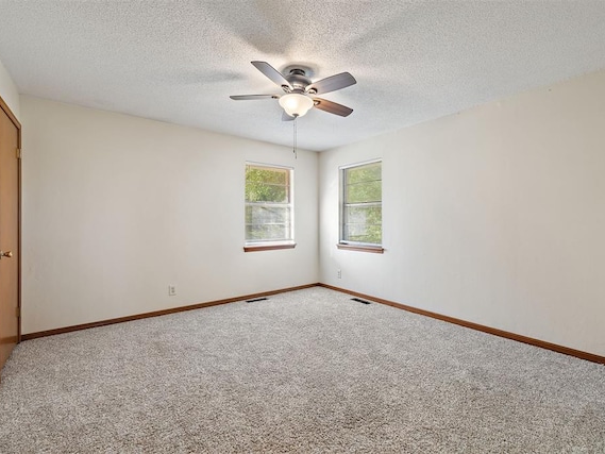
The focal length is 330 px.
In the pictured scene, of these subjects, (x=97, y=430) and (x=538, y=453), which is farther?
(x=97, y=430)

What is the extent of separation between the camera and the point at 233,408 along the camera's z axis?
78.8 inches

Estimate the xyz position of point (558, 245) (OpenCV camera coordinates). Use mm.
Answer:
(2262, 160, 2774)

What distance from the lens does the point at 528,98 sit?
2950 millimetres

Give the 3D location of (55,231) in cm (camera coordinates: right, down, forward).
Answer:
(-251, 4, 343)

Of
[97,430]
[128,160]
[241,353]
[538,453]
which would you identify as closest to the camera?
[538,453]

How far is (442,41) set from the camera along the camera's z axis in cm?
216

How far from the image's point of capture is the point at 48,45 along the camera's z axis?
234 centimetres

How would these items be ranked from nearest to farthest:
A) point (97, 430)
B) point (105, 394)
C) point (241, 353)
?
1. point (97, 430)
2. point (105, 394)
3. point (241, 353)

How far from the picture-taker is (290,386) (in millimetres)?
2259

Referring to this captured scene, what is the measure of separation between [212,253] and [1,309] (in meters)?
2.18

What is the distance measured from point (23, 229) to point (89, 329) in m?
1.18

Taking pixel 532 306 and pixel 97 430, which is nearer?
pixel 97 430

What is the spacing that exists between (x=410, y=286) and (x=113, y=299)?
353 cm

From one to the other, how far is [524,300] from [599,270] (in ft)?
2.13

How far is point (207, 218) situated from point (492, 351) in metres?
3.58

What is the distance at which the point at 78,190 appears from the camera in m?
3.54

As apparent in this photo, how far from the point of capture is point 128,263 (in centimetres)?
384

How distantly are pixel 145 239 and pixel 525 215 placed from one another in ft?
13.5

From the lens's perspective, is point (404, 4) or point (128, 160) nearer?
point (404, 4)

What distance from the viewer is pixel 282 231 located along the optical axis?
5.29m

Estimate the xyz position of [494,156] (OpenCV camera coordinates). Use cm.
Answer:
(196, -71, 323)

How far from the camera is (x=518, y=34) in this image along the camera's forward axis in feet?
6.73
